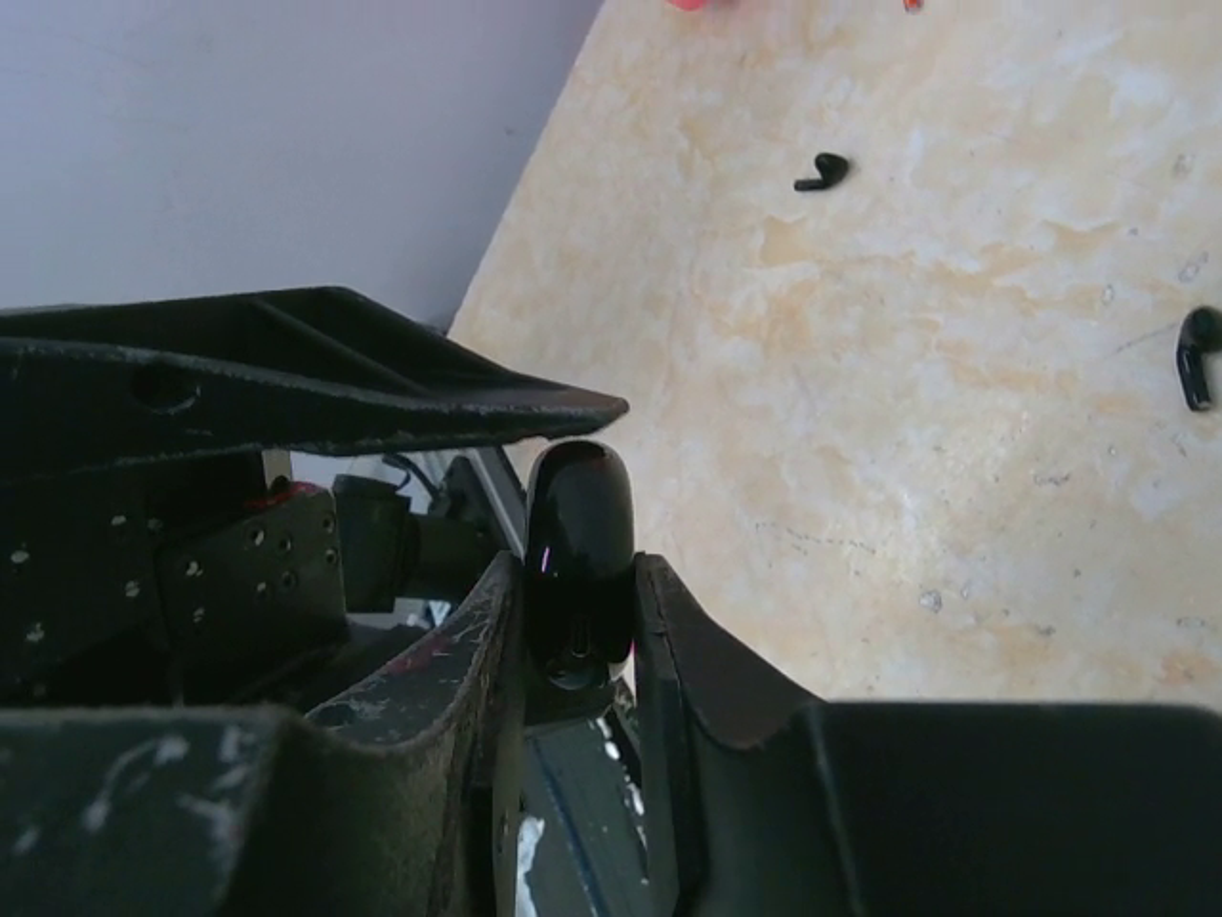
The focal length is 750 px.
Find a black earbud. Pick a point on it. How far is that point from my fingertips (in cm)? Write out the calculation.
Where the fingertips would meet: at (592, 566), depth ≈ 14.9 cm
Black earbud: at (1203, 325), depth ≈ 23.2 cm
Ahead = object depth - fingertip depth = 23.2 - 14.9 = 8.3 cm
Right of the fingertips ≈ 19.0 cm
Down from the fingertips ≈ -6.4 cm
Total distance = √(ahead² + right² + down²) = √(8.3² + 19.0² + (-6.4)²) = 21.7 cm
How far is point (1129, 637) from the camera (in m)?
0.24
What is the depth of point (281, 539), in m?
0.18
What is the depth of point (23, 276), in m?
0.61
